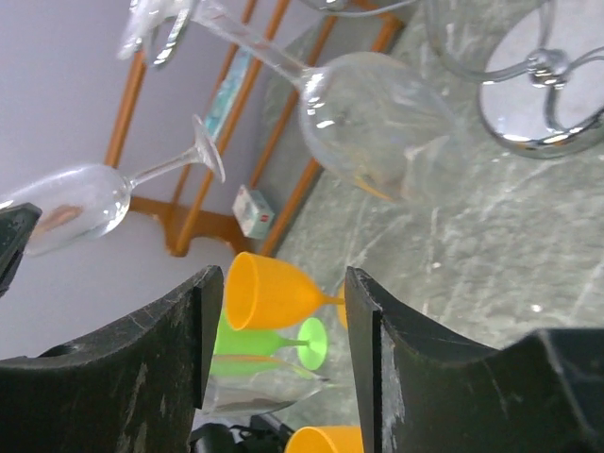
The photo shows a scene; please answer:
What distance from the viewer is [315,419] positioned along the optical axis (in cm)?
56.1

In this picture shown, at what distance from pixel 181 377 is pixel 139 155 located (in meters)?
0.768

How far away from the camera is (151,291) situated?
79.3 cm

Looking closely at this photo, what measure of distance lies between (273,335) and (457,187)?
298 mm

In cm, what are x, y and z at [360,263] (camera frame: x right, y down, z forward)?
(7.6, 4.9, 54.3)

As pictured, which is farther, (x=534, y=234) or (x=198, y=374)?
(x=534, y=234)

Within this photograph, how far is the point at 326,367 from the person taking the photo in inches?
22.15

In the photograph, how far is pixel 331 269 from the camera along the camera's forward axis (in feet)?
1.939

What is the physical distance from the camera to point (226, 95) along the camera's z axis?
62.9cm

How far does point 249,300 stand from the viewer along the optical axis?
0.476 m

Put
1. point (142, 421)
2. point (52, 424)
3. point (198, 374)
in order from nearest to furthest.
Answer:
point (52, 424)
point (142, 421)
point (198, 374)

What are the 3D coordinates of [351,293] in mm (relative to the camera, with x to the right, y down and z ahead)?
(15, 21, 128)

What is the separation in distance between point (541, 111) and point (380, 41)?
0.274 metres

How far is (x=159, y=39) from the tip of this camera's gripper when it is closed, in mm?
109

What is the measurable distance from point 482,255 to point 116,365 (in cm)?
38.8

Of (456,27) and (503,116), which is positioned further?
(456,27)

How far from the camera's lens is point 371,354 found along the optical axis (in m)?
0.096

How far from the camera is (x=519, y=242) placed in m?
0.365

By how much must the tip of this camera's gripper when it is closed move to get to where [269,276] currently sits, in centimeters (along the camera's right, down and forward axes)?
(-2.8, 3.4, 28.2)

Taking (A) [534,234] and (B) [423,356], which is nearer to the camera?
(B) [423,356]

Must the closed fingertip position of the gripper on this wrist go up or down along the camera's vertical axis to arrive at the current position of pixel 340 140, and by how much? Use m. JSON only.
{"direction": "up", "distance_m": 0.063}

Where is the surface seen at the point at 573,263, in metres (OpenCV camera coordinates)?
(0.216, 0.030, 0.325)

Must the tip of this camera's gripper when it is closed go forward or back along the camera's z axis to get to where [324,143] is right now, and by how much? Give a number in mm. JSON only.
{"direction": "forward", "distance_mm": 71}

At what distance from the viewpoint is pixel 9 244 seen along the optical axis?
311 mm

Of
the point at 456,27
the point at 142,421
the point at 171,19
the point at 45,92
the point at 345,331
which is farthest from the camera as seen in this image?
the point at 45,92

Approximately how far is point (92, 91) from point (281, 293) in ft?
1.908

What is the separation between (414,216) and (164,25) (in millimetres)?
368
